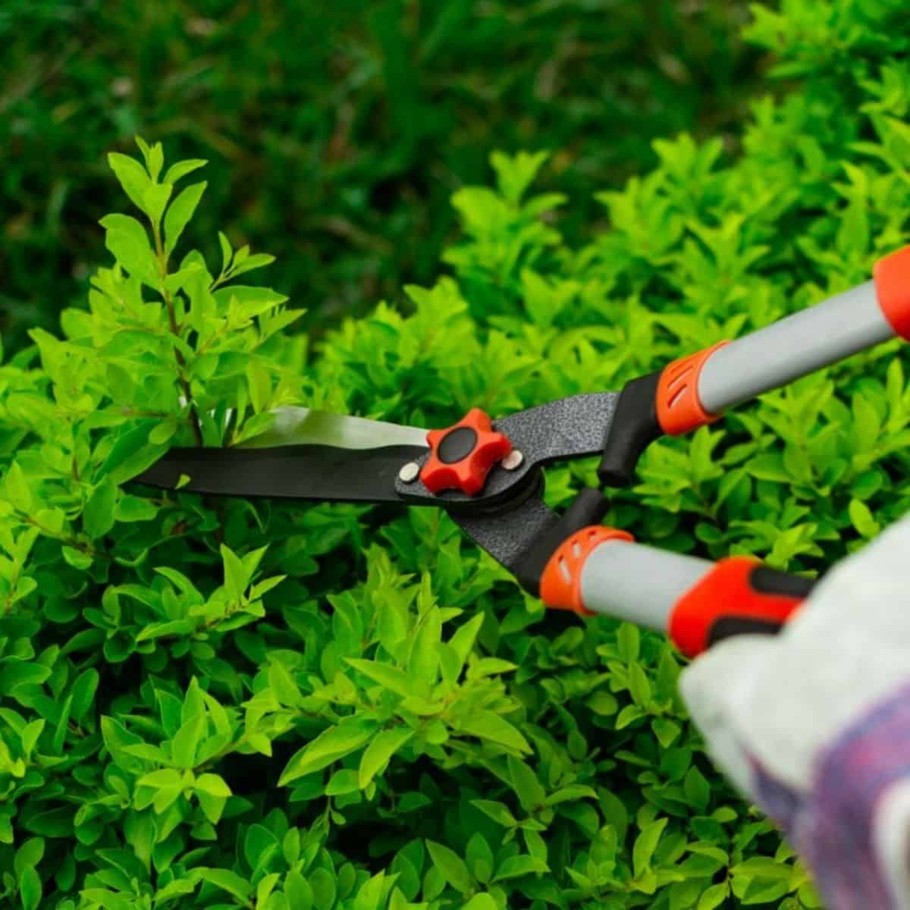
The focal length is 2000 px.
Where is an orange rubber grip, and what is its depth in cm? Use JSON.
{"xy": [732, 605], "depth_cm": 119.2}
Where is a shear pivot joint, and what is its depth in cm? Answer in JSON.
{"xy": [464, 454], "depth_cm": 150.9}
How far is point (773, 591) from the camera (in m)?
1.181
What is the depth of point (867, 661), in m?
1.055
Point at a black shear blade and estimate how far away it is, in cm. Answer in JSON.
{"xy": [286, 472], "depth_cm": 155.8}
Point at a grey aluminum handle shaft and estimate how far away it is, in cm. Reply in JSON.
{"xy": [792, 349], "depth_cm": 139.1}
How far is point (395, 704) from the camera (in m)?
1.433
